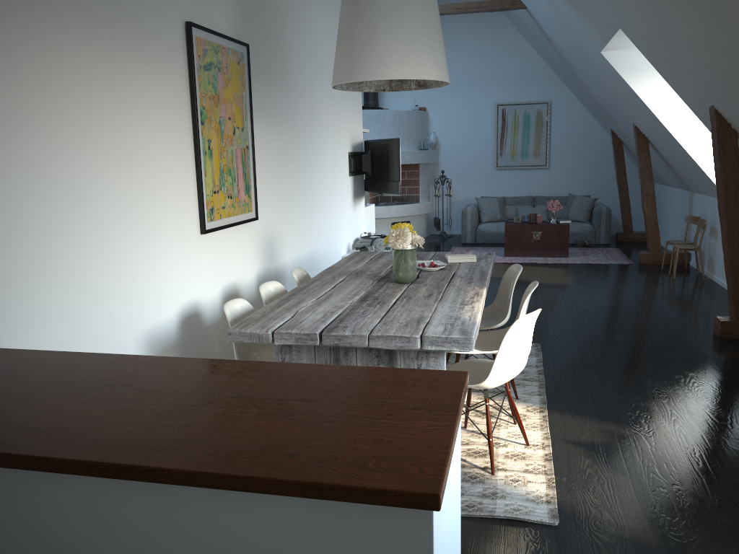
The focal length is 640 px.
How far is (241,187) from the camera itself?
423 centimetres

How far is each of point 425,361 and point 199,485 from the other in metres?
1.75

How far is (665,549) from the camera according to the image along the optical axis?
8.28 ft

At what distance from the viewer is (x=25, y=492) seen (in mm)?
1525

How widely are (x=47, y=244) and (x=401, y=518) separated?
75.6 inches

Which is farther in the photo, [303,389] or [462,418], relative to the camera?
[462,418]

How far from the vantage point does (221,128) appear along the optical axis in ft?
12.9

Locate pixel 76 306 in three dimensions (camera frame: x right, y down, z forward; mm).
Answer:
(-1241, 124, 2707)

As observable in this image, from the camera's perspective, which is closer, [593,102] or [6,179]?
[6,179]

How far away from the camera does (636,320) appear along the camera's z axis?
5.85 metres

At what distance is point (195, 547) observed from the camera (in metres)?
1.44

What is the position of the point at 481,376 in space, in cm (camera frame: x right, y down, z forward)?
(59, 52, 336)

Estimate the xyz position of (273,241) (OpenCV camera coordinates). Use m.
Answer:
(-0.73, -0.27, 4.88)

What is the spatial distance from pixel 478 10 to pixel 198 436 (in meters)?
8.73

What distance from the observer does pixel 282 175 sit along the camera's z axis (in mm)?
5036

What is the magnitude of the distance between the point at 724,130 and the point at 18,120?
485 centimetres

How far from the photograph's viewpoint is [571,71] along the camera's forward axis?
9637 mm

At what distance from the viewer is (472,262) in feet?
14.9

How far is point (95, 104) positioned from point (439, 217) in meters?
9.85

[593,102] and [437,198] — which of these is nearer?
[593,102]

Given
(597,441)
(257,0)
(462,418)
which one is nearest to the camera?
(597,441)

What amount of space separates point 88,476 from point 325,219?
488cm

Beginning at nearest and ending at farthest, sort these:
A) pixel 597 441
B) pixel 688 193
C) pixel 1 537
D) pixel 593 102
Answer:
1. pixel 1 537
2. pixel 597 441
3. pixel 688 193
4. pixel 593 102
